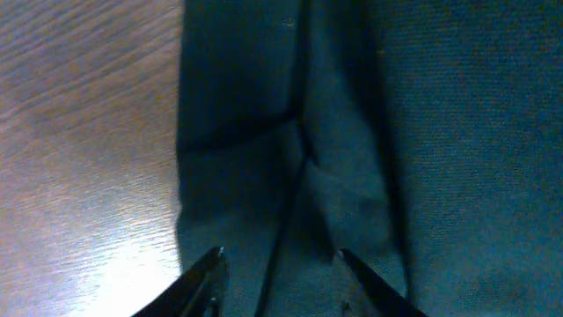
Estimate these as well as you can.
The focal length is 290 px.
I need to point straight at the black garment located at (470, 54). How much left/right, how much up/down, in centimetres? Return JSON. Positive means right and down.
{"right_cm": 6.0, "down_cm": -6.4}
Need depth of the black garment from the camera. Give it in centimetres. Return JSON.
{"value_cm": 8.9}
